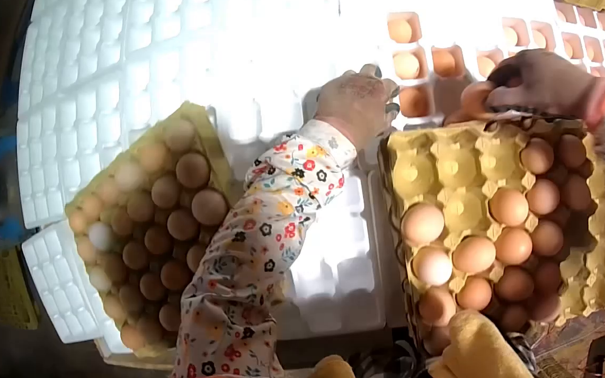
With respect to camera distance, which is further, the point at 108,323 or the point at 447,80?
the point at 108,323

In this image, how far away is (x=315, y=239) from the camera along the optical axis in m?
0.536

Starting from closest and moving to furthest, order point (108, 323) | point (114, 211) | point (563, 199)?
point (563, 199) → point (114, 211) → point (108, 323)

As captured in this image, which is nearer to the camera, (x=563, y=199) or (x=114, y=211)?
(x=563, y=199)

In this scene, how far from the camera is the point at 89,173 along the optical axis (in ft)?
1.606

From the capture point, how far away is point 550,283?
0.285 m

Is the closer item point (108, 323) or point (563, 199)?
point (563, 199)

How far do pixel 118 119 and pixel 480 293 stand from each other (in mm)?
575

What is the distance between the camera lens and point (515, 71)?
260 mm

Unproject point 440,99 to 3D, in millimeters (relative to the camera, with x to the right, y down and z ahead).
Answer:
(189, -129, 415)

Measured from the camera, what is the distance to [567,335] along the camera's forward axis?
46.40 inches

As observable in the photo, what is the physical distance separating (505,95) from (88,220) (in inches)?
21.47

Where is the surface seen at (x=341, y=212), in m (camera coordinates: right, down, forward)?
(0.065, 0.039, 0.534)

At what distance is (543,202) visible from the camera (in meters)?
0.280

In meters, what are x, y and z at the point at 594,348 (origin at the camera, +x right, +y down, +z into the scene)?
(1.627, 0.937, 1.132)

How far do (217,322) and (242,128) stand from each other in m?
0.300

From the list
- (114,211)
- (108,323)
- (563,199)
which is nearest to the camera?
(563,199)

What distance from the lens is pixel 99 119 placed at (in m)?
0.471

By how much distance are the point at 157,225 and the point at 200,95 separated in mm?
195

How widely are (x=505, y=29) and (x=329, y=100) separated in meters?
0.348

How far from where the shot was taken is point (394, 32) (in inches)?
17.50

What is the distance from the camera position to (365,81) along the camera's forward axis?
330 mm

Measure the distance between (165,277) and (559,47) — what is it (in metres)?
0.691
